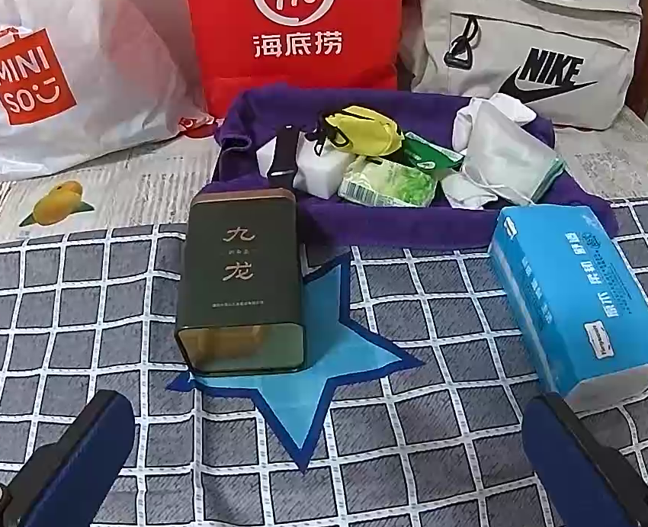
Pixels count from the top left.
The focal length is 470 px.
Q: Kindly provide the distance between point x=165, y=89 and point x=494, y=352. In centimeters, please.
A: 42.4 centimeters
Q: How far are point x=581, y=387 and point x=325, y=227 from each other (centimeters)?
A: 22.8 centimeters
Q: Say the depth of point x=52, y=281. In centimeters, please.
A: 35.2 centimeters
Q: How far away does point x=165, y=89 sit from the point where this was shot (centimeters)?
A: 47.3 centimeters
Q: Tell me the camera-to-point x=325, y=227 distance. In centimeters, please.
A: 37.7 centimeters
